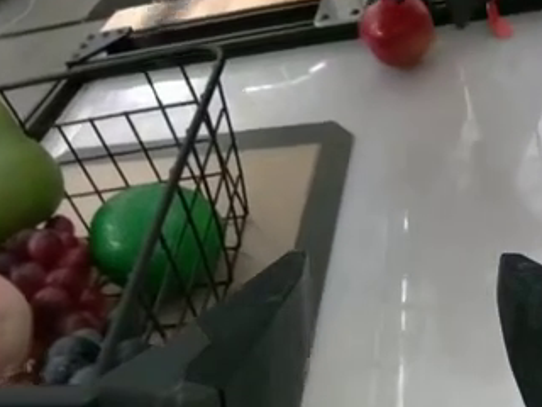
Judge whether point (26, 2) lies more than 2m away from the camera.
yep
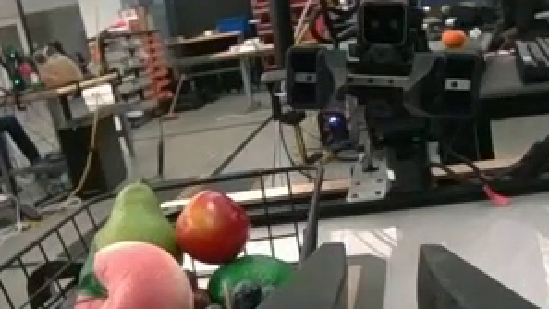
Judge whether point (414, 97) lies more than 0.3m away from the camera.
yep
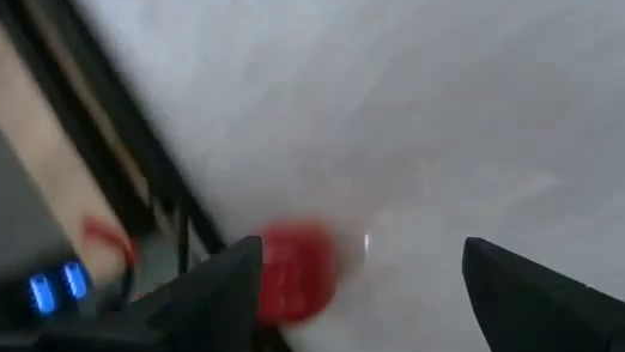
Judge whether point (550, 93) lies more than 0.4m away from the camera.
nope
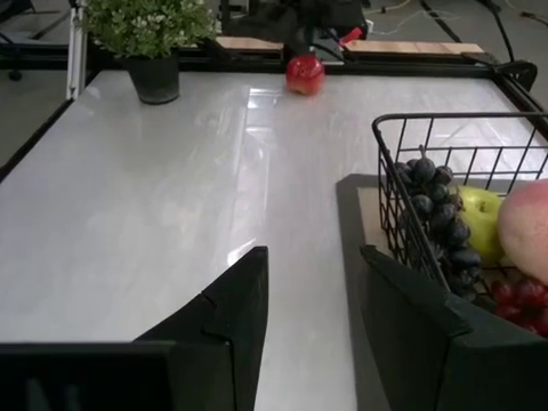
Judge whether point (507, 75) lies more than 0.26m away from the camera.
yep
